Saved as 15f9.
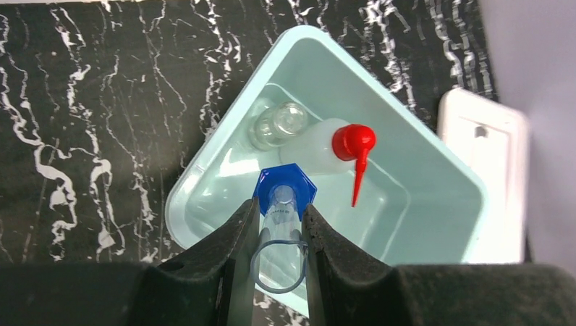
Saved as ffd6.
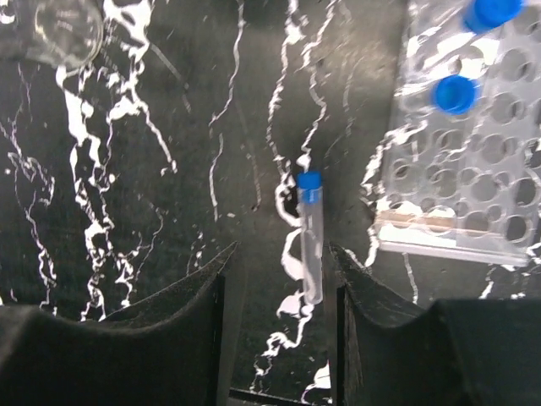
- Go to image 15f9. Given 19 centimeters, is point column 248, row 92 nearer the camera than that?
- no
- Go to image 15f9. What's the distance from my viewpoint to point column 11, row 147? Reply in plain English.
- Roughly 30 centimeters from the viewpoint.
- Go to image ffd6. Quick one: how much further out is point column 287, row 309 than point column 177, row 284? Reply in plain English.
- Roughly 15 centimeters farther from the camera.
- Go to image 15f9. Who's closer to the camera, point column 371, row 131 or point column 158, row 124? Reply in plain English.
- Point column 371, row 131 is closer to the camera.
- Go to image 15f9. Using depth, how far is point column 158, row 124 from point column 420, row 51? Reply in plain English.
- Estimated: 43 centimeters.
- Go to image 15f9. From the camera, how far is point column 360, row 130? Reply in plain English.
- Depth: 28 centimeters.
